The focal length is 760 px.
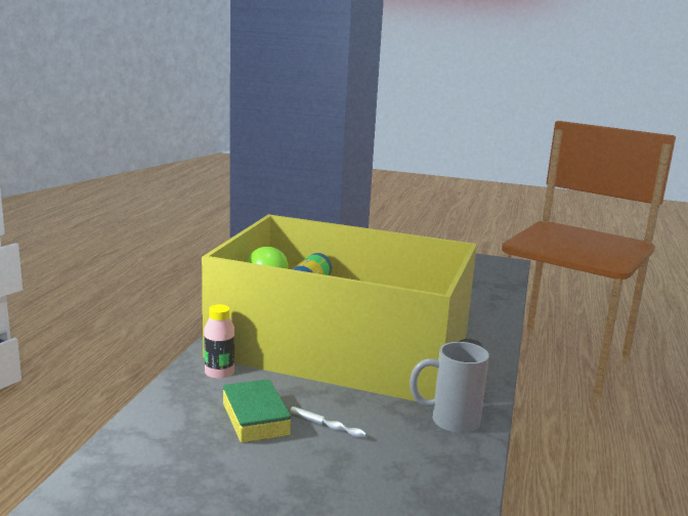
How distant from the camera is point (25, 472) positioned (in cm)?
203.3

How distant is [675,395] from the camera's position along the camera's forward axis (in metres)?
2.659

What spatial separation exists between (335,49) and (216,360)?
1324mm

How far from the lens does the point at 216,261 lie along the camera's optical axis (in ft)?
3.741

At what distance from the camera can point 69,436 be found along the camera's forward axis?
7.236 feet

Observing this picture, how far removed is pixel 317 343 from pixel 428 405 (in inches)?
7.47

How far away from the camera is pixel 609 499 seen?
2081 millimetres

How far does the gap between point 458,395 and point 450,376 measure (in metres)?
0.029

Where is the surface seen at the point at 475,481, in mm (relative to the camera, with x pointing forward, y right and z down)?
(933, 161, 274)

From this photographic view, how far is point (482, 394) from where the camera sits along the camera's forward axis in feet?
3.392

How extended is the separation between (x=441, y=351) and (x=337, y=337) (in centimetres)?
16.7

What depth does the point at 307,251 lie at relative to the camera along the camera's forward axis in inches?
53.99

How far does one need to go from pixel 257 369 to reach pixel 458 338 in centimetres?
32.3

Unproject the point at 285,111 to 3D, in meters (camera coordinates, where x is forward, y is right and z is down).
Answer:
(2.298, -0.179, -0.447)

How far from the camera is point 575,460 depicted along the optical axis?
2249 mm

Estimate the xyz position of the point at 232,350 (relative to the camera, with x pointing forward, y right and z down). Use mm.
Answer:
(1142, -168, 140)

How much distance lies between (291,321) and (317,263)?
0.604 ft

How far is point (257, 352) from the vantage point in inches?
45.97
